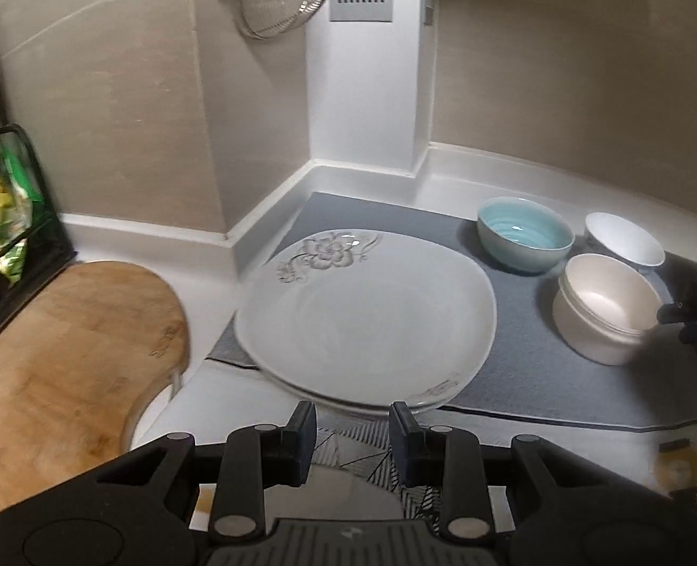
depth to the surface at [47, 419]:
26 cm
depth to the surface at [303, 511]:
23 cm
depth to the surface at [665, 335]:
35 cm
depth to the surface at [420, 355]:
32 cm
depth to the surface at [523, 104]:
55 cm
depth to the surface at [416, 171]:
54 cm
